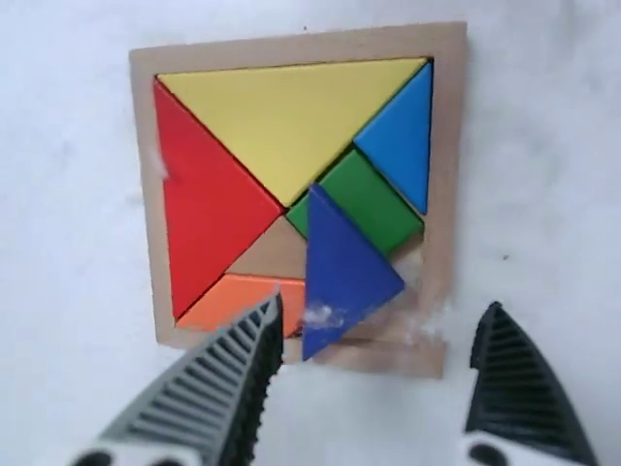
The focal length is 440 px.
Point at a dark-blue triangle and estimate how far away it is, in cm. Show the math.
Position in the image: (345, 267)
Edge pixels: (305, 272), (400, 277)
Span in pixels = √((400 - 305)² + (277 - 272)²) = 95 px
Real span ≈ 3.4 cm
Depth = focal length × real span / span in pixels = 440 × 3.4 / 95 = 15.7 cm
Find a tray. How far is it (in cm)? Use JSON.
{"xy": [291, 45], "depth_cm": 15.1}
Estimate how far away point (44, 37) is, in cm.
18.3
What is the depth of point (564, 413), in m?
0.08
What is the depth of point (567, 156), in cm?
14.2
